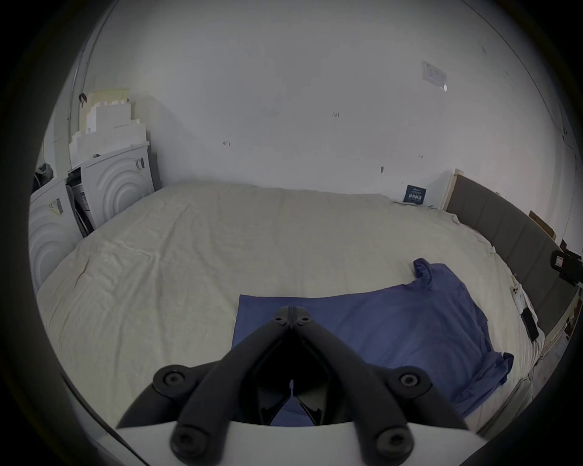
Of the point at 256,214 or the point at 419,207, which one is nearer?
the point at 256,214

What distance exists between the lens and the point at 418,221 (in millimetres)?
710

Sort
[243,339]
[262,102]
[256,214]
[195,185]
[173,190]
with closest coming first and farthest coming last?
[243,339] → [256,214] → [262,102] → [173,190] → [195,185]

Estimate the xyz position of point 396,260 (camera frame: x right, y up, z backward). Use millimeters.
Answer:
(319, -83, -461)

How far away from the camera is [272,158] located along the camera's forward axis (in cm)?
97.1

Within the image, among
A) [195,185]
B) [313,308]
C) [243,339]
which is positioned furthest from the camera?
[195,185]

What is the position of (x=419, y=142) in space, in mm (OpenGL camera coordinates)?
(824, 590, -813)

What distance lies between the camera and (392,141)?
845 millimetres

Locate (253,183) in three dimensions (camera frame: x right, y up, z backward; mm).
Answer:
(-248, 325, -1059)

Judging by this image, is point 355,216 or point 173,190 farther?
point 173,190

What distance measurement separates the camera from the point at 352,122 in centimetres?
82.3

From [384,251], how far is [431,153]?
37.10 inches

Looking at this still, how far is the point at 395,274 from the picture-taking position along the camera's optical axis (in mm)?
412

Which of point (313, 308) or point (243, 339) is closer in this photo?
point (243, 339)

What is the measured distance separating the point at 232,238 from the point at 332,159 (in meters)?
0.763

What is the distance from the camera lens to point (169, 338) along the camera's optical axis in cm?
22.8

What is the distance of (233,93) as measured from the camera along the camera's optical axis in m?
0.764

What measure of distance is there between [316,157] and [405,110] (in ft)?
2.180

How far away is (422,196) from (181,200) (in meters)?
1.524

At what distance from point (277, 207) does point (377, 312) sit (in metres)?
0.550

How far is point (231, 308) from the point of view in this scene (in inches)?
12.22

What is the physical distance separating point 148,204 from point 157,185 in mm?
587

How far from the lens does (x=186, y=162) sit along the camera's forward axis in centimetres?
100.0
